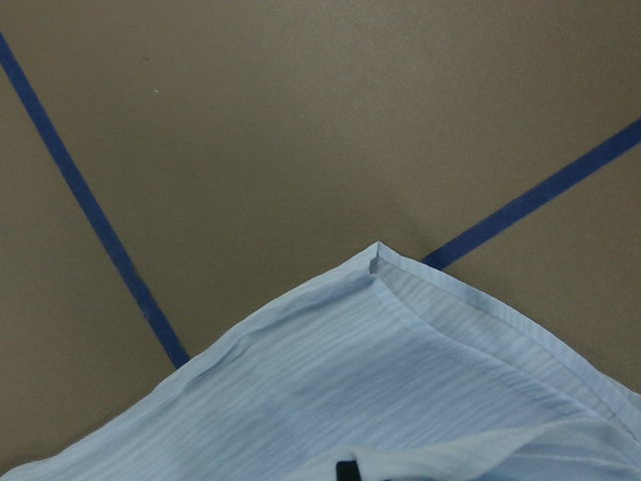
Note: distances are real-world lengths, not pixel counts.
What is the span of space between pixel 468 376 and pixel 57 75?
0.927 ft

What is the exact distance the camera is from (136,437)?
240 mm

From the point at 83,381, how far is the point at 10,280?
2.91 inches

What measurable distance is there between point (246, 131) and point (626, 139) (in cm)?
19.0

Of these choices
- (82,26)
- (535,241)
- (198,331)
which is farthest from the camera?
(82,26)

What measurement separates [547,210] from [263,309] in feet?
0.485

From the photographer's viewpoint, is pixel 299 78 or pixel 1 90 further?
pixel 1 90

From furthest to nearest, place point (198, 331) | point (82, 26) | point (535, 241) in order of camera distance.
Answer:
1. point (82, 26)
2. point (198, 331)
3. point (535, 241)

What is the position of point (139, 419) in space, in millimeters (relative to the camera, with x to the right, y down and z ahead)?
(-95, 94, 241)

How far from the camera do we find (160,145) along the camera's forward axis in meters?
0.259

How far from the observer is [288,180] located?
24.5 cm

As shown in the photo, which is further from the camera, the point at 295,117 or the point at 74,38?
the point at 74,38

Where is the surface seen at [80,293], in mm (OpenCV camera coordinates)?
(-133, 30, 256)

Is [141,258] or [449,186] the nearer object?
[449,186]

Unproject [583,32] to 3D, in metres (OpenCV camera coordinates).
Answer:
(0.131, -0.103, 0.230)

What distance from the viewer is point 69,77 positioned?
0.272 m

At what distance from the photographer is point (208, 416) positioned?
235 millimetres

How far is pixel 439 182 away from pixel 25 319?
0.779 ft

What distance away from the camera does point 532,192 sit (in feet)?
0.741

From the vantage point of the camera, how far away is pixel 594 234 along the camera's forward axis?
22.0 centimetres

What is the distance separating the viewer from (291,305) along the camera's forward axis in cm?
23.0

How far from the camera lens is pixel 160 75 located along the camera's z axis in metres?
0.262

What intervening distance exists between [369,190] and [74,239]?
0.549ft
